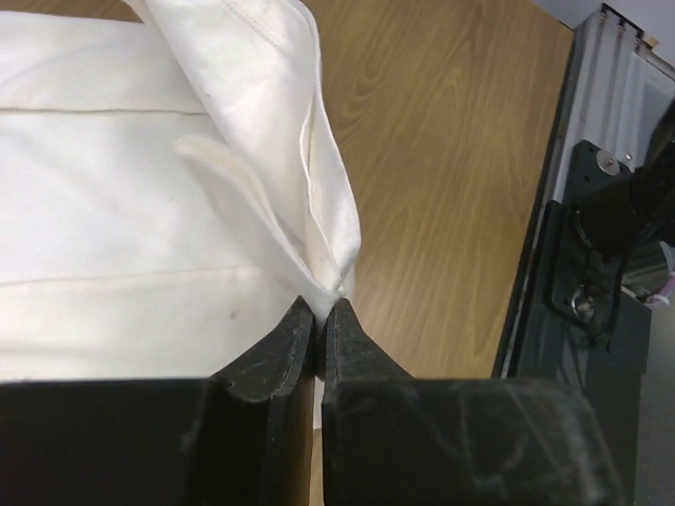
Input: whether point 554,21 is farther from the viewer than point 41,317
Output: yep
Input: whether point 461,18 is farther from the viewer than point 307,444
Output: yep
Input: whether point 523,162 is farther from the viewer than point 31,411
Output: yep
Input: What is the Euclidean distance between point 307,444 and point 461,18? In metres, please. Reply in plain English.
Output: My estimate is 0.47 m.
